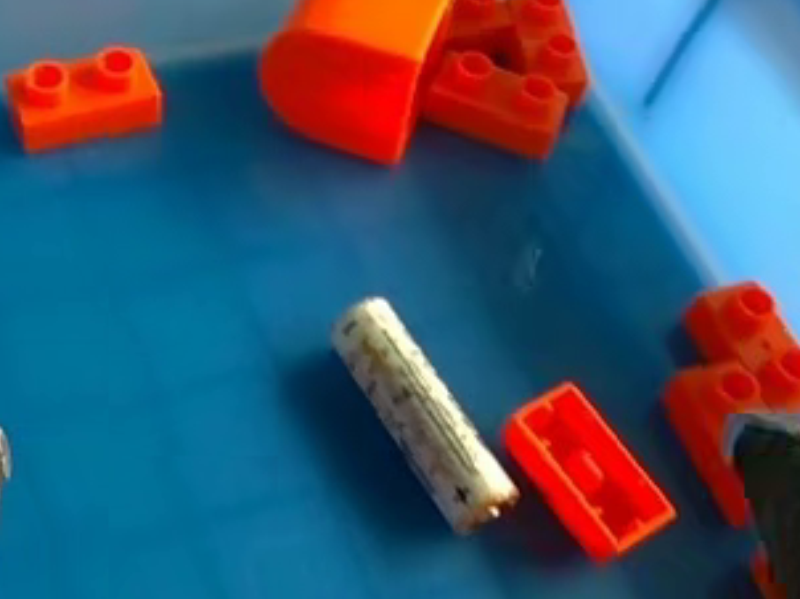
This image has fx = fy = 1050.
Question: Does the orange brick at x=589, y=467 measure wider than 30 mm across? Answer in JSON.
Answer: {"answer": false}

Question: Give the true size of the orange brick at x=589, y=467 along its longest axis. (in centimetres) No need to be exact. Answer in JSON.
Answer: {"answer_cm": 3}

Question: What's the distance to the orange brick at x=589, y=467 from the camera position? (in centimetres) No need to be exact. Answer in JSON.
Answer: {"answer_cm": 18}

